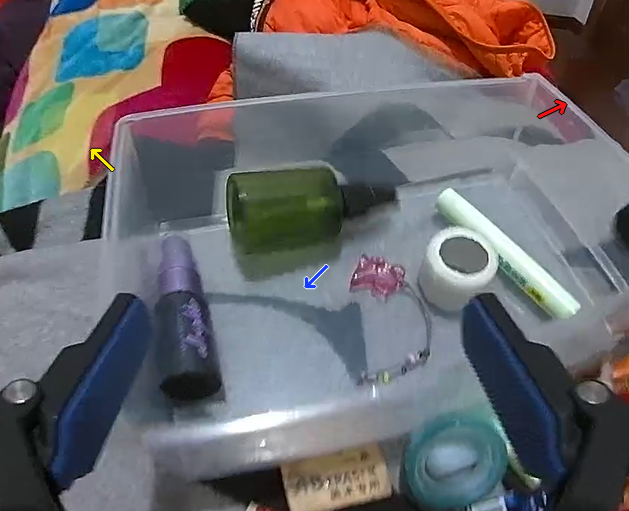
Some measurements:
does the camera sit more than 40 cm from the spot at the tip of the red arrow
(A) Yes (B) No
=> (B) No
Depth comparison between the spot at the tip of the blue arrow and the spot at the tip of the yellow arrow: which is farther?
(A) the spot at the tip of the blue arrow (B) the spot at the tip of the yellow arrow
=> (B) the spot at the tip of the yellow arrow
